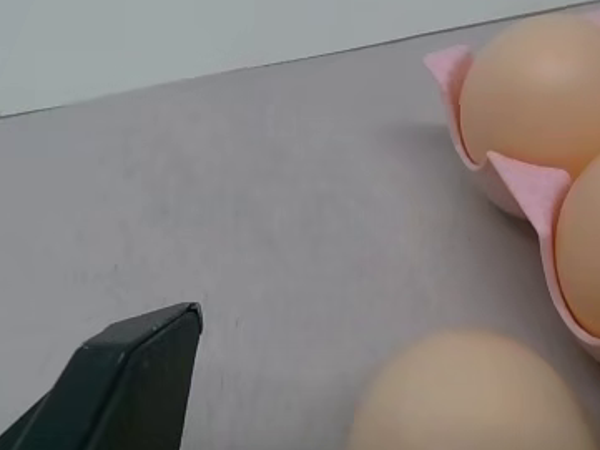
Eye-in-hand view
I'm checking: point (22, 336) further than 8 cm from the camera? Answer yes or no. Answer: yes
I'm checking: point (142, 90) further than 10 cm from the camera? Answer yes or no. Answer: yes
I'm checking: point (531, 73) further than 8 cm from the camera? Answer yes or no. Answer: yes
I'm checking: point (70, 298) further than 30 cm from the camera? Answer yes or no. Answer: no
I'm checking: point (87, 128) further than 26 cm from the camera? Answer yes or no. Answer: no
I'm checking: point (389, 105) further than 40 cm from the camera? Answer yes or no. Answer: no
